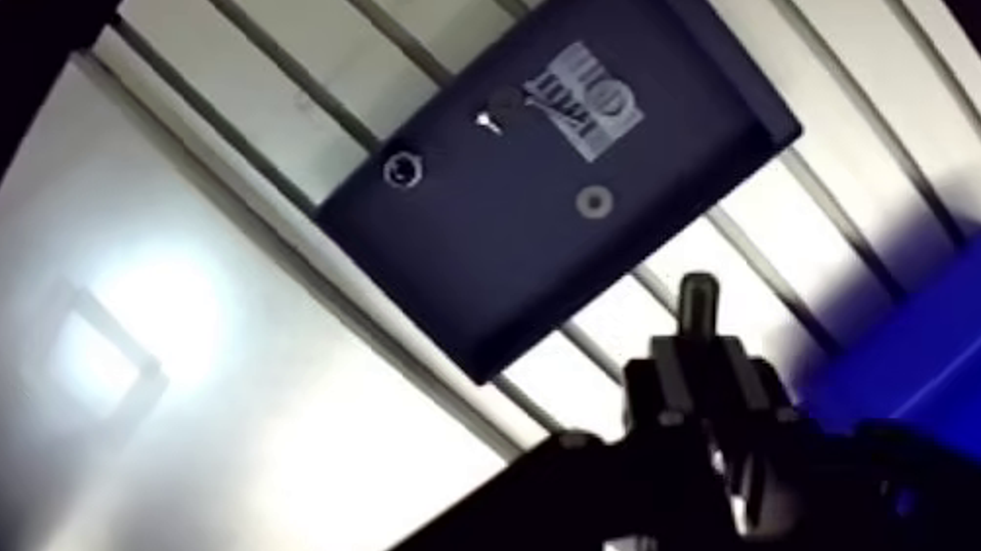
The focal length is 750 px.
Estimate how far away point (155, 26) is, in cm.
33.9
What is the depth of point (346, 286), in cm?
39.7
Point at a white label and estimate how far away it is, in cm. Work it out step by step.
Pixel: (579, 94)
Edges: (549, 63), (621, 138)
Size in the image = √((621 - 549)² + (138 - 63)²) = 104 px
Physical size ≈ 5.1 cm
Distance from the camera = focal length · physical size / size in the image = 750 · 5.1 / 104 = 36.8 cm
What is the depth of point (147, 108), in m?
0.357
